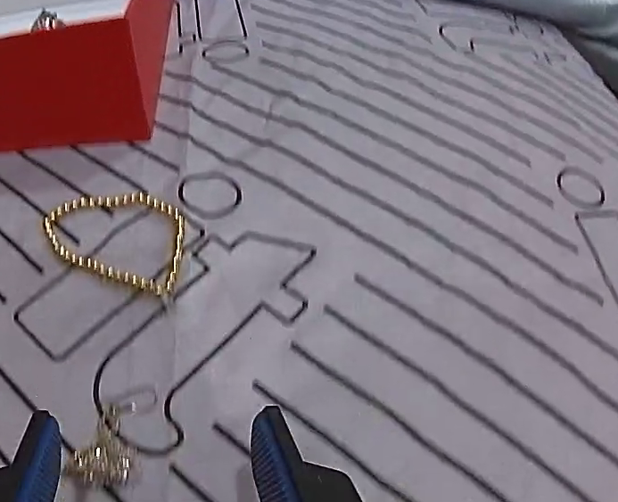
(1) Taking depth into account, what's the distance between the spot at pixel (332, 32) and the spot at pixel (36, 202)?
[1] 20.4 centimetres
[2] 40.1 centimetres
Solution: [1]
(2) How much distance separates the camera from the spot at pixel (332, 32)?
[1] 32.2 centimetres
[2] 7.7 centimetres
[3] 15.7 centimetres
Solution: [1]
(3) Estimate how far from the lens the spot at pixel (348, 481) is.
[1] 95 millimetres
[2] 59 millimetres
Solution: [1]
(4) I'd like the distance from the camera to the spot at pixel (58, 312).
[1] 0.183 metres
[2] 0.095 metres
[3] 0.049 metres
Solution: [1]
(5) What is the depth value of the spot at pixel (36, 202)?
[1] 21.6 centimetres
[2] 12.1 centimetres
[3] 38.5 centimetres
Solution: [1]
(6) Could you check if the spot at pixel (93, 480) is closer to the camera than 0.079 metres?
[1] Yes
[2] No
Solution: [2]
